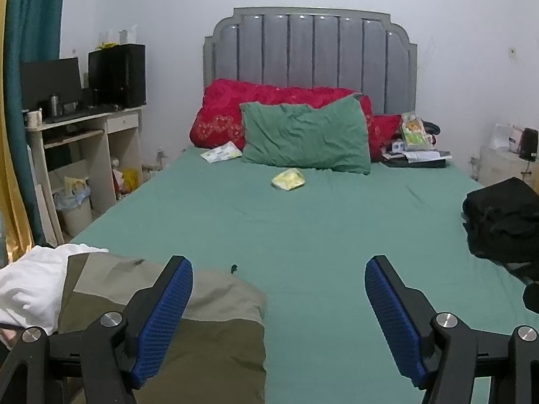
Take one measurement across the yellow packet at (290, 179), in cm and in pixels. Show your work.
True span: about 12.0 cm
Endpoints: (274, 187), (302, 174)
Span in the image = sqrt((302 - 274)^2 + (187 - 174)^2) = 31 px
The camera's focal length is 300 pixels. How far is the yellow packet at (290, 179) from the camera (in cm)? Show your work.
Depth = focal length * true span / span in the image = 300 * 12.0 / 31 = 116.1 cm
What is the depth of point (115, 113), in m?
1.563
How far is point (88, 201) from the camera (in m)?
1.449
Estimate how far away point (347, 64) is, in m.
1.848
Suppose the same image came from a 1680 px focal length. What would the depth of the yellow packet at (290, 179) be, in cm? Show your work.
Depth = focal length * true span / span in the image = 1680 * 12.0 / 31 = 650.3 cm
